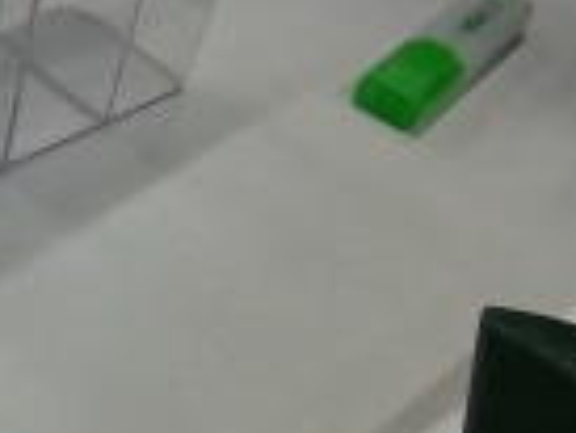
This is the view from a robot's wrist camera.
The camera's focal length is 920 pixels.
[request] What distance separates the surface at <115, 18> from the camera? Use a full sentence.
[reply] The camera is separated from the surface at <115, 18> by 9.6 inches.
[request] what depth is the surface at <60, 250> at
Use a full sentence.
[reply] The camera's distance to the surface at <60, 250> comes out to 9.0 inches.
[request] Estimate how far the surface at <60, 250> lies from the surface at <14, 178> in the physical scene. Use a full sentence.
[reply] Going straight from the surface at <14, 178> to the surface at <60, 250> covers 1.2 inches.
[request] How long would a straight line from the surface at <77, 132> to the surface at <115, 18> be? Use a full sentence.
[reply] distance from the surface at <77, 132> to the surface at <115, 18> is roughly 1.5 inches
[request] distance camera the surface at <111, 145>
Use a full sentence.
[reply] The camera sees the surface at <111, 145> at a depth of 10.6 inches.
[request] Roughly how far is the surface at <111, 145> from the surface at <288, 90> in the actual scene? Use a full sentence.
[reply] The estimated distance from the surface at <288, 90> to the surface at <111, 145> is 3.2 inches.
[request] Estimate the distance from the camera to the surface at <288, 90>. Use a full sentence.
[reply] The distance between the lens and the surface at <288, 90> is 12.9 inches.
